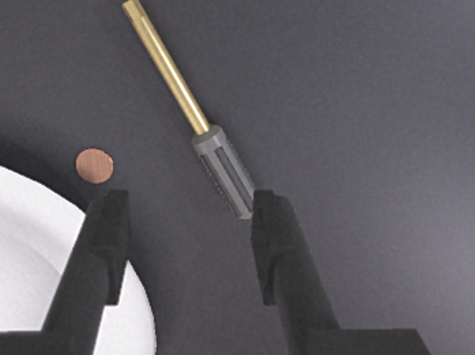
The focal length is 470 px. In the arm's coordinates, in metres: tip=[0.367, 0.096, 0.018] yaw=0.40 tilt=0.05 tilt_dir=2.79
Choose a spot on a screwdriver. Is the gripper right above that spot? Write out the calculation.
Screwdriver: at (207, 135)
Where the gripper would land: (198, 107)
Offset right in the image ≈ 0.005 m
Offset up in the image ≈ -0.013 m
Image right, in the arm's axes = (cos(yaw), sin(yaw)) = (cos(0.40), sin(0.40)) = (0.921, 0.389)
Image up, in the arm's axes = (-sin(yaw), cos(yaw)) = (-0.389, 0.921)
Move = offset right × image right + offset up × image up = 0.005 × (0.921, 0.389) + (-0.013) × (-0.389, 0.921) = (0.010, -0.010) m
New position = tip + move = (0.367, 0.096) + (0.010, -0.010) = (0.377, 0.086) m
Length of the move = √(0.010² + (-0.010)²) = 0.014 m
Lined up (within 0.02 m)? 0.014 < 0.02, so yes
